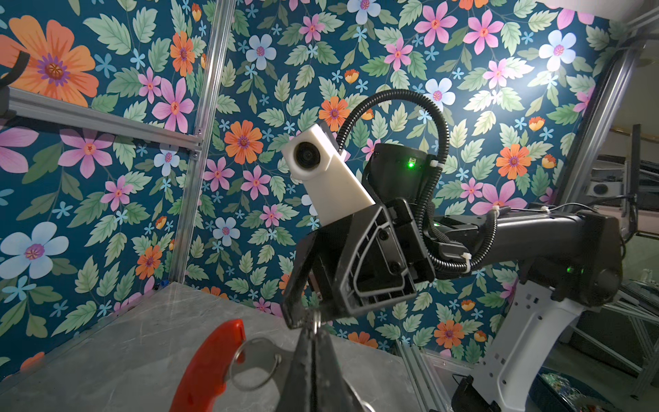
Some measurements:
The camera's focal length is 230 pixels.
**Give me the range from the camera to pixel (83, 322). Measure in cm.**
47.0 centimetres

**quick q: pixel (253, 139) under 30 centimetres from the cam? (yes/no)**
no

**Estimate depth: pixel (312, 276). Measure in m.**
0.186 metres

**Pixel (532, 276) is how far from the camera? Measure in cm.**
36.5 centimetres

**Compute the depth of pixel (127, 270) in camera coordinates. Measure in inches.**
21.6 inches

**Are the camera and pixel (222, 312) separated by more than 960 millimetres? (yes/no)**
no

